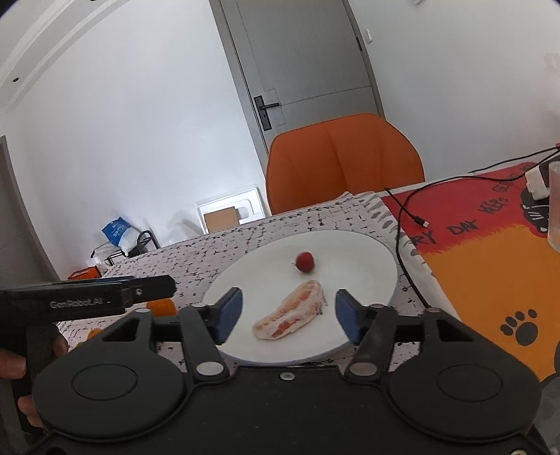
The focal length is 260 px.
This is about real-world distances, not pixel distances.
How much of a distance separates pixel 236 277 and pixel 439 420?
0.986 feet

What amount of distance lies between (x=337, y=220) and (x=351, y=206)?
0.05 metres

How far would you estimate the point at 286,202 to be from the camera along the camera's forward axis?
724 millimetres

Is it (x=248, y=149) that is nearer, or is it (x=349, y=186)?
(x=349, y=186)

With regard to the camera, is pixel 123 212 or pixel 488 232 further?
pixel 123 212

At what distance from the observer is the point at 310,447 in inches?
1.35

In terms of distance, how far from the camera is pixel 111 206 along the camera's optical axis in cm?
184.7

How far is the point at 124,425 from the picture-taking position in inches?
1.26

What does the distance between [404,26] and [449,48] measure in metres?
0.34

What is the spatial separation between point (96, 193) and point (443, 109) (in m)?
2.48

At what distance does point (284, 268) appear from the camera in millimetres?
332

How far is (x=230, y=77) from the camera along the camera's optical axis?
4.853 ft

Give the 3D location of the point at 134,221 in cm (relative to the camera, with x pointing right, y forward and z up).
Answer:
(-126.3, 190.4, 8.0)

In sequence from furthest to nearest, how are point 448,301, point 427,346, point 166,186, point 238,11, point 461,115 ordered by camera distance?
point 166,186
point 238,11
point 461,115
point 448,301
point 427,346

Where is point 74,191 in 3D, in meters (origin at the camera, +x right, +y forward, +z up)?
(-1.943, 1.770, 0.359)

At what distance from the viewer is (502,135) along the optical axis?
0.56m

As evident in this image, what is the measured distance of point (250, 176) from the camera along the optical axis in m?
1.76

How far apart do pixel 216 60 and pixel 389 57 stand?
1.09 meters

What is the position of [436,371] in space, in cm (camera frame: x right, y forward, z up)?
(3.6, 5.0, -3.4)

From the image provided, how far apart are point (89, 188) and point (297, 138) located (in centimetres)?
202.3

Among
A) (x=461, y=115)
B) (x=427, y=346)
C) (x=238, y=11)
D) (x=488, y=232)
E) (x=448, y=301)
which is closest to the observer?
(x=427, y=346)

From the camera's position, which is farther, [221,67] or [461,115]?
[221,67]

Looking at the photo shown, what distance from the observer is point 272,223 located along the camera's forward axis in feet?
1.72
